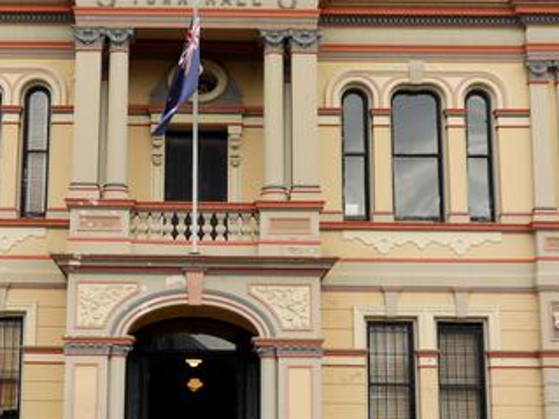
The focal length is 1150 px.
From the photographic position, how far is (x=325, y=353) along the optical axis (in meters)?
21.7

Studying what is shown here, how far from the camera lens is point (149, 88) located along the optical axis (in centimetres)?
2288

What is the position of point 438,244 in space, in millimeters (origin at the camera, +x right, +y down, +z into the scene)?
(3052, 674, 22409)

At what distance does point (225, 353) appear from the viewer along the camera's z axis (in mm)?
22317

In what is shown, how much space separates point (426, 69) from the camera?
23211 mm

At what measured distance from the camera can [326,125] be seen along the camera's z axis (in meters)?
22.8

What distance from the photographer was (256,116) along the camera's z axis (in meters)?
22.9

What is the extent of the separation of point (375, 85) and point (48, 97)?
652cm

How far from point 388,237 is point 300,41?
4.11 m

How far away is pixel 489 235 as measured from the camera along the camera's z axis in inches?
885

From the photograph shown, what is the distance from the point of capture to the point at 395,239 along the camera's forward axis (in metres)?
22.4

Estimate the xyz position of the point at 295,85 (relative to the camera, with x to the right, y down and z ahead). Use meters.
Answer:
(0.29, -2.31, 21.53)

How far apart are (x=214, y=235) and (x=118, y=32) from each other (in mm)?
4238

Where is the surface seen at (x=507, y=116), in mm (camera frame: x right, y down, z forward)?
(4458, -1822, 23026)

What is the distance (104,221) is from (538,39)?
9.39 meters

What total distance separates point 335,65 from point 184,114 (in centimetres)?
315

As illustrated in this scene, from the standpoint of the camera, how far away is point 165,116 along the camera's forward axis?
67.6ft

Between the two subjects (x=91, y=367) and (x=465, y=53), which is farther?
(x=465, y=53)

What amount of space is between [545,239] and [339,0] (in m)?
6.15
